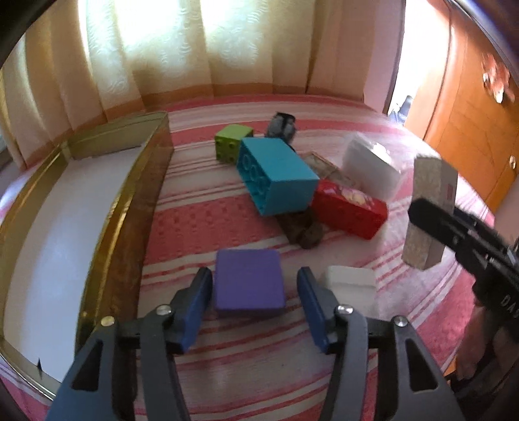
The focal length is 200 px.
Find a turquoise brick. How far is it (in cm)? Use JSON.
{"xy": [280, 181], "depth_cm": 12.1}
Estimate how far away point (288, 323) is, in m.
0.109
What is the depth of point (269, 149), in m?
0.146
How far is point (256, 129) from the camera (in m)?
0.277
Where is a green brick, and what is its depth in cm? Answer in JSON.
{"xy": [227, 139], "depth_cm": 19.1}
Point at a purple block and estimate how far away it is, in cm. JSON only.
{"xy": [247, 277], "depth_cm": 10.6}
